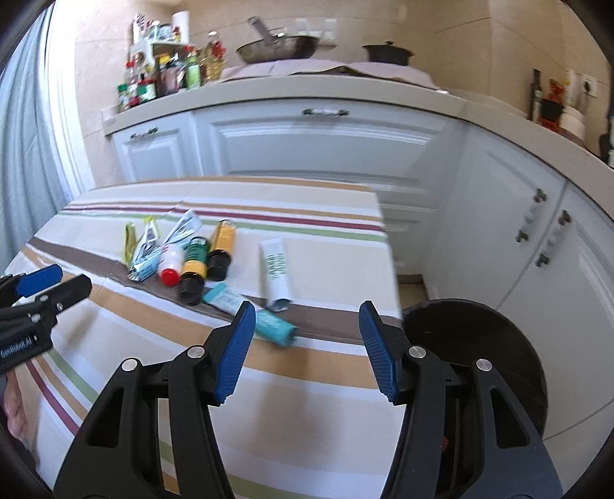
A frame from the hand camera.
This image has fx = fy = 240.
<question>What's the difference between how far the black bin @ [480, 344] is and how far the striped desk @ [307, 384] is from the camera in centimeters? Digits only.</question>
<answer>12.1</answer>
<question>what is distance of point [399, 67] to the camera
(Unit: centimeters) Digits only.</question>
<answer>56.7</answer>
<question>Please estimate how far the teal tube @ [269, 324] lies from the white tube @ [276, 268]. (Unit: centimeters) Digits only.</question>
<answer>6.1</answer>
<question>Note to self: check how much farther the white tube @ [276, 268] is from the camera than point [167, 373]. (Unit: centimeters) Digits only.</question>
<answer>13.5</answer>
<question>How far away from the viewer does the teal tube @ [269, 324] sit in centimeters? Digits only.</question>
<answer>14.9</answer>
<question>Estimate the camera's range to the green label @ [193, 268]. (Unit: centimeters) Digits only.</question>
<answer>18.6</answer>
